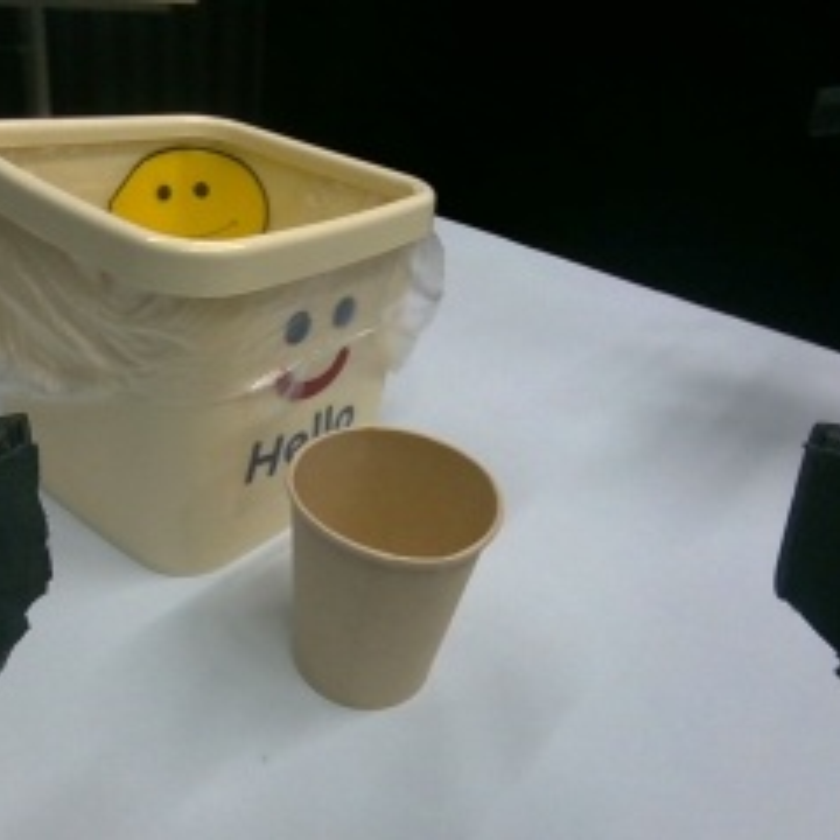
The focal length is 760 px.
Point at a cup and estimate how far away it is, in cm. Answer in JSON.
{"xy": [397, 512], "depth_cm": 30.0}
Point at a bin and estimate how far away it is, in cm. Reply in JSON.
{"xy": [194, 334], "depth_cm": 25.5}
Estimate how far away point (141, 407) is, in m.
0.281
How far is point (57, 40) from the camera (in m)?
1.532
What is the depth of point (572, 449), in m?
0.449
